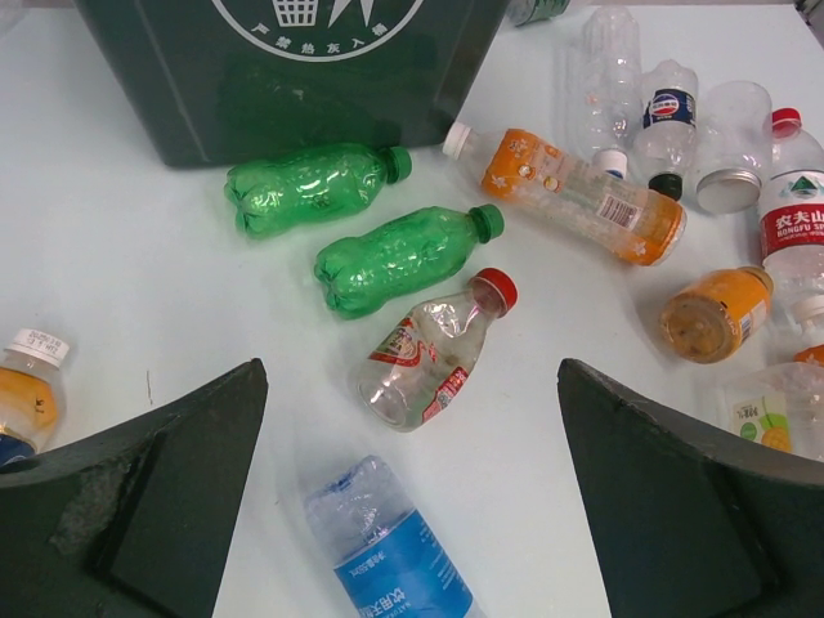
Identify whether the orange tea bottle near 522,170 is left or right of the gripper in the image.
With respect to the fingers, the orange tea bottle near 522,170 is located on the right.

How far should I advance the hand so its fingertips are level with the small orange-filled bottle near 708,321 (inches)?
Ignoring sideways offset, the small orange-filled bottle near 708,321 is ahead of the fingertips along the gripper's pointing direction by 6.5 inches.

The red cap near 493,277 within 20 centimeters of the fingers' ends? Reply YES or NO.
NO.

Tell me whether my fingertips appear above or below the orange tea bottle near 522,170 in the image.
In the image, the fingertips are below the orange tea bottle near 522,170.

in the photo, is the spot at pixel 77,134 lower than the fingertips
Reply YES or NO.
NO.

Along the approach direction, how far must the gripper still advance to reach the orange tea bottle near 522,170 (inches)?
Counting only the direction the gripper points, the orange tea bottle near 522,170 is ahead of the jaw tips by 11.1 inches.

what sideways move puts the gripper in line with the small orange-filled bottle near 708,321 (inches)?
The arm's lateral step to align the jaws with the small orange-filled bottle near 708,321 is 9.3 inches to the right.

